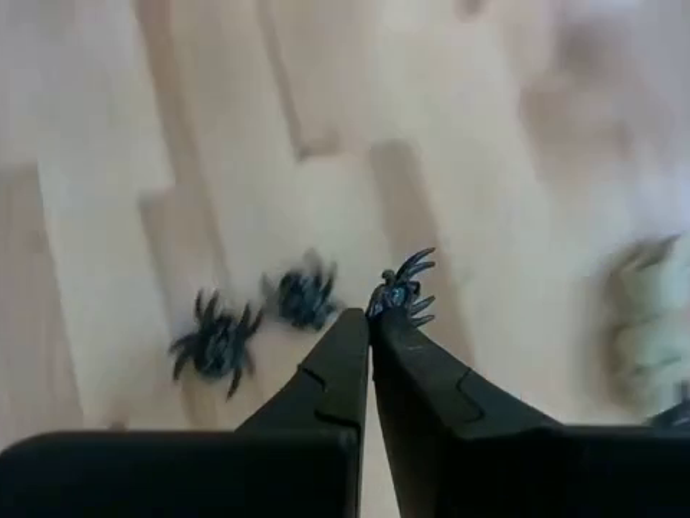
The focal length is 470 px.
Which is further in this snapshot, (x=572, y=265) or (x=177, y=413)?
(x=572, y=265)

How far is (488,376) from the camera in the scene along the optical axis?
16.4cm

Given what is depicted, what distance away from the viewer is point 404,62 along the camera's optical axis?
17.7 cm

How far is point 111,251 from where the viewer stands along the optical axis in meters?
0.15

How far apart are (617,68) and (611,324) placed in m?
0.10

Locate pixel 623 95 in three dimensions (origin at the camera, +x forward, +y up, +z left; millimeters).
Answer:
(188, 65, -111)

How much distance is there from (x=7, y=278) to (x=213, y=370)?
7.4cm

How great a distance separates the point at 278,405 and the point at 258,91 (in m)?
0.13

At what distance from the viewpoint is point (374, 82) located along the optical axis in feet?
0.57

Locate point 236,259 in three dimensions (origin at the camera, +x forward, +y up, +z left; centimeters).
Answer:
(15.9, 0.0, 3.7)

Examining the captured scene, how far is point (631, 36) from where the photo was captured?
0.19m

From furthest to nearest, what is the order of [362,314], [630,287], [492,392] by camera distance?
[630,287], [362,314], [492,392]

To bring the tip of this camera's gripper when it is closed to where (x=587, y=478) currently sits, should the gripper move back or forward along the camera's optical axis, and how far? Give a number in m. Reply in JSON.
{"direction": "back", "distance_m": 0.073}

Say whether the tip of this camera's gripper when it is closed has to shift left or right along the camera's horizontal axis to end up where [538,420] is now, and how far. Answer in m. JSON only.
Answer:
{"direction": "right", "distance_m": 0.017}

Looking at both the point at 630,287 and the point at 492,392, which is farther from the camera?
the point at 630,287

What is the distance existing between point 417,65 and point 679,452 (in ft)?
0.55

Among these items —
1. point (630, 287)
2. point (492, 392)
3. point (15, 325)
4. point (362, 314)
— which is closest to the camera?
point (492, 392)

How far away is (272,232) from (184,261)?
0.03 meters

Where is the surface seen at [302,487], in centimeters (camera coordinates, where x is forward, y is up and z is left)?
(3.5, -1.7, 0.3)

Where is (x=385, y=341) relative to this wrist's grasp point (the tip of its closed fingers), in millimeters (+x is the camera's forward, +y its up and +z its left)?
(-21, 3, 0)

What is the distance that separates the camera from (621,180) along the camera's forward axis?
18.2cm

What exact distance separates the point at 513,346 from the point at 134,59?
0.17 metres

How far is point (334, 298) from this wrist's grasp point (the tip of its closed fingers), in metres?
0.05

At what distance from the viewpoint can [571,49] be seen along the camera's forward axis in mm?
187

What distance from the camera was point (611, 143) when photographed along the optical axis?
184 mm

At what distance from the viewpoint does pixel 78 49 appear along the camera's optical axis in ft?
0.53

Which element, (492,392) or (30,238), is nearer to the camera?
(492,392)
